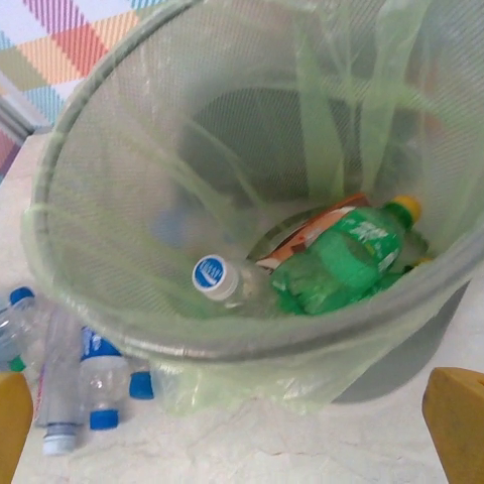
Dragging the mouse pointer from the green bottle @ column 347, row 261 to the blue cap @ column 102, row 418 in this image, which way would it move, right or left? Left
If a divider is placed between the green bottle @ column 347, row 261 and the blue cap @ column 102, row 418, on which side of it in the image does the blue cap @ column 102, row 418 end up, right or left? Left
